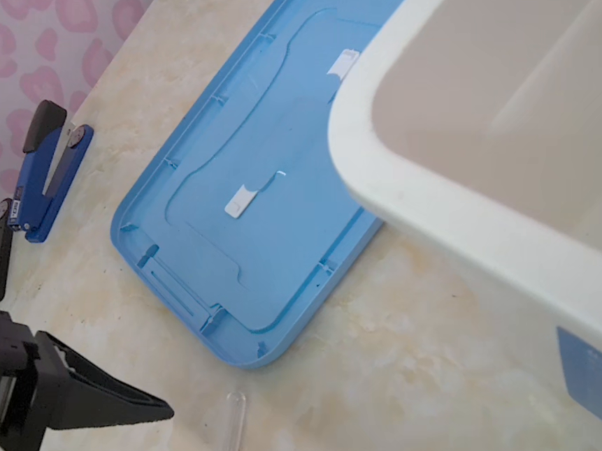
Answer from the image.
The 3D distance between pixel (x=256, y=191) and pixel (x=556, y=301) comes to 31.2 centimetres.
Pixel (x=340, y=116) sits 14.0 centimetres from the camera.
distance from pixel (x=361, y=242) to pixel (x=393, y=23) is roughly 17.8 centimetres
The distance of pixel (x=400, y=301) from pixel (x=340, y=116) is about 17.6 centimetres.
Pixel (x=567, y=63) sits 19.3 centimetres from the camera.
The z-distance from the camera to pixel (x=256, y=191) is 38.8 centimetres.
